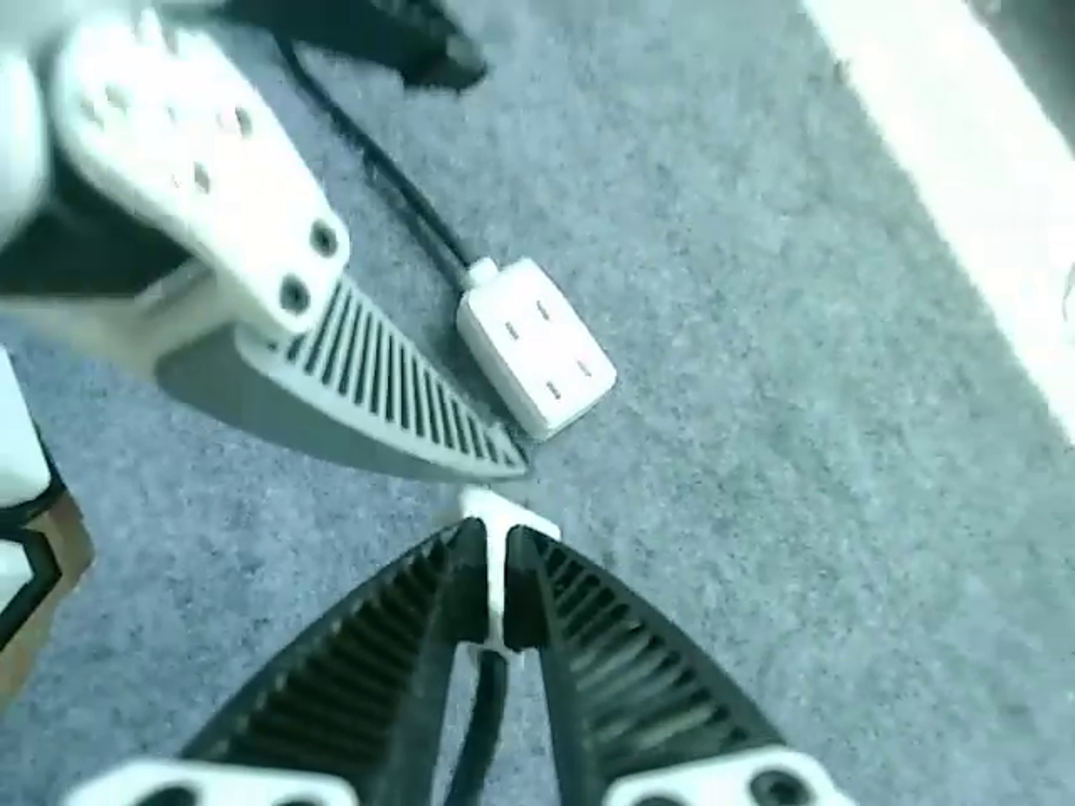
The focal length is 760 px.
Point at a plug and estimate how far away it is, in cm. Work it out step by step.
Pixel: (531, 345)
Opposite edges: (475, 264), (581, 416)
Apparent span = √((581 − 475)² + (416 − 264)²) = 185 px
Physical span ≈ 5.9 cm
Depth = focal length × physical span / apparent span = 760 × 5.9 / 185 = 24.2 cm
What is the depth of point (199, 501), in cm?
21.4
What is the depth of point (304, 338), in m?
0.111
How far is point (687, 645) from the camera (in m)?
0.097
